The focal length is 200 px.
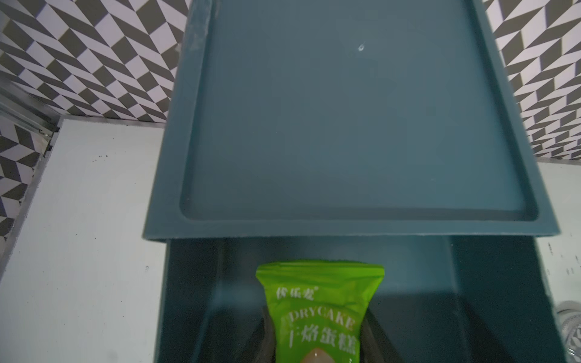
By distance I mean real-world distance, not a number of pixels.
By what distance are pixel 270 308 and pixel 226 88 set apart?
9.4cm

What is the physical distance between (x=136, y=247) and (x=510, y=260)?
394 millimetres

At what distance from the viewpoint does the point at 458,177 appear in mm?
101

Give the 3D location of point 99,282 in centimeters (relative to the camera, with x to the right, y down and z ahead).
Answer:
(-27.0, 11.4, 26.8)

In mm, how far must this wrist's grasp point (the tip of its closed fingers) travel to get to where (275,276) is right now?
27

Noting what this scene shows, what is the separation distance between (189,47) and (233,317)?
0.14m

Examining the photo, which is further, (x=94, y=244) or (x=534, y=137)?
(x=534, y=137)

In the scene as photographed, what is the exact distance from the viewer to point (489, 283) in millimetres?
129

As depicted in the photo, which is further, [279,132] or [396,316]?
[396,316]

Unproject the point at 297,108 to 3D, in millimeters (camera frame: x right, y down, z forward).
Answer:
(-2, -38, 102)

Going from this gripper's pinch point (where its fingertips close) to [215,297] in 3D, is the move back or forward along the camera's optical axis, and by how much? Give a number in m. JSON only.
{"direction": "forward", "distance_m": 0.035}

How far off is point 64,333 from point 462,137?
1.486ft

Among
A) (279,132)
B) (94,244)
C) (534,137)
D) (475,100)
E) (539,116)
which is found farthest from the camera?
(534,137)

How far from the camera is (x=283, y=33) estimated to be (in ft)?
0.37

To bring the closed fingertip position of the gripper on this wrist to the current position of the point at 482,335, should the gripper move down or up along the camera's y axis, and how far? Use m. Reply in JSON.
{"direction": "down", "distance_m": 0.040}

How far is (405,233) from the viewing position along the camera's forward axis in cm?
8.5

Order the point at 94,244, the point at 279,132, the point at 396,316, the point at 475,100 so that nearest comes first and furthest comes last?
the point at 279,132, the point at 475,100, the point at 396,316, the point at 94,244

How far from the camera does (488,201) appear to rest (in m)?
0.10

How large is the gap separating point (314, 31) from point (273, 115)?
0.06 metres

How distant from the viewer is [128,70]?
261mm

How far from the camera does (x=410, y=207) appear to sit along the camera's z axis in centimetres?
9.3

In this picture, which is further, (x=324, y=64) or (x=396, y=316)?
(x=396, y=316)

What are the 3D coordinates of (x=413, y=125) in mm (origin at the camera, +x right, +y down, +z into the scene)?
(58, -32, 107)

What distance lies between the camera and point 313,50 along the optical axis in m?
0.11

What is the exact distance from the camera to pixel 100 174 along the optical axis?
306mm

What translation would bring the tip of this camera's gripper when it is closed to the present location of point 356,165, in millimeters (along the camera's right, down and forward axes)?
(26, -61, 1)
